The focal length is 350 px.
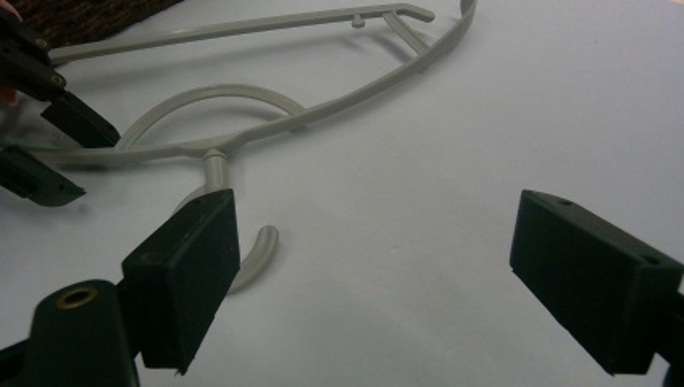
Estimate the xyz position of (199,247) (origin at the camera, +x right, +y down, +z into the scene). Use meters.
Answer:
(-0.030, 0.011, 0.074)

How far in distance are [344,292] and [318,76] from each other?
0.518 ft

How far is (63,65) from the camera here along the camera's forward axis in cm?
26.6

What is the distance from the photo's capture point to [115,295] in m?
0.062

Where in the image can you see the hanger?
[323,113]

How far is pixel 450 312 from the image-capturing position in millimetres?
172

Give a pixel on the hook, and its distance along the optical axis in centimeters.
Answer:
[249, 258], 18.3 centimeters

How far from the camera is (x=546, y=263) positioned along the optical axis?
87mm

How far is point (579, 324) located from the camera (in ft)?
0.252

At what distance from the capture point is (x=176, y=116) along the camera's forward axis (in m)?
0.238

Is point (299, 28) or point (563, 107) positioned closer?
point (563, 107)

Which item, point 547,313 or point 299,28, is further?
point 299,28

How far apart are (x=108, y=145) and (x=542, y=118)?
0.921ft

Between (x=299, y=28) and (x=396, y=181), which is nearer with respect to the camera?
(x=396, y=181)

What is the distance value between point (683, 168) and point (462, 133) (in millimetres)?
135

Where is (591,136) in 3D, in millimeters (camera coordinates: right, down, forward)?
(164, -38, 227)

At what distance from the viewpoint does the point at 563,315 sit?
0.082m

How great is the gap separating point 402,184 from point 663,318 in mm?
147

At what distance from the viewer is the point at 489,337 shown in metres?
0.166
